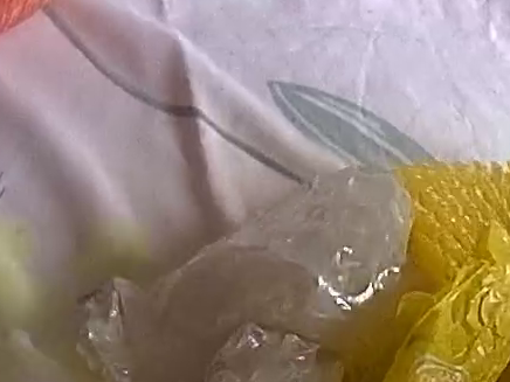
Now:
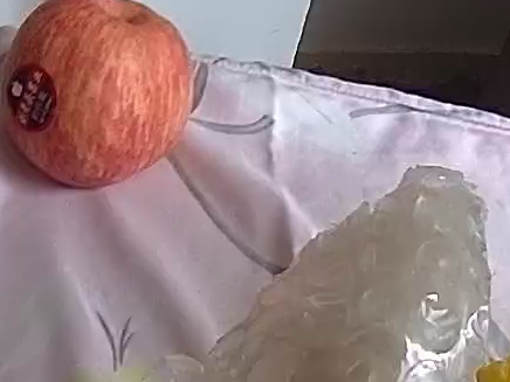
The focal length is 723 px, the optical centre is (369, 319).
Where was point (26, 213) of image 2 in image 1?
out of view
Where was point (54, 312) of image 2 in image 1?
out of view
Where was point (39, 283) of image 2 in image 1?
out of view
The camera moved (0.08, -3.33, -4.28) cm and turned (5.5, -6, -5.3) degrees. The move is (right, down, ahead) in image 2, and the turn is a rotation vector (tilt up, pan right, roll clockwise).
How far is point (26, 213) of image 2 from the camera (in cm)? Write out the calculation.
In image 1: out of view, so can't triangulate
Estimated depth ≈ 26.2 cm
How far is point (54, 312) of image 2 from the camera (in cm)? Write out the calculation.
In image 1: out of view, so can't triangulate
Estimated depth ≈ 23.8 cm
